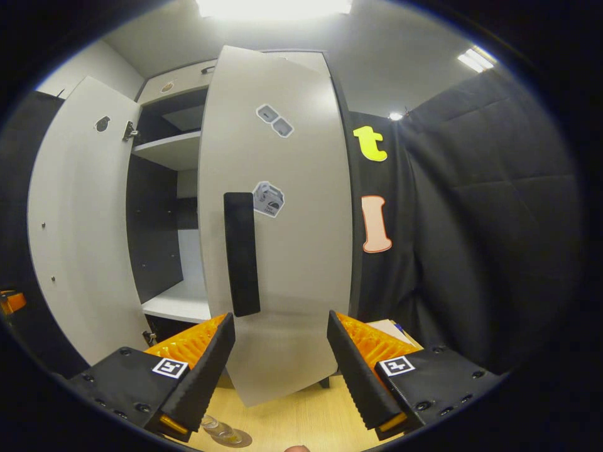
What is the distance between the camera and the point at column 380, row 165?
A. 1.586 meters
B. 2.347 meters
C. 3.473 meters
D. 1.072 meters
D
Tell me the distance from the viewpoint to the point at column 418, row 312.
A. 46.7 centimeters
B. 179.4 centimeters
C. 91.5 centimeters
C
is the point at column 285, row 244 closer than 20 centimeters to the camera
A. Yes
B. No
B
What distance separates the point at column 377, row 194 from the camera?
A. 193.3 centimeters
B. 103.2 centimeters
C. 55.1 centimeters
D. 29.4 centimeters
B
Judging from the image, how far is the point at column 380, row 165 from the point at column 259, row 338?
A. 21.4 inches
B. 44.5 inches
B
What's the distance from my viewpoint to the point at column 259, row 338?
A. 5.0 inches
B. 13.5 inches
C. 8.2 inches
B
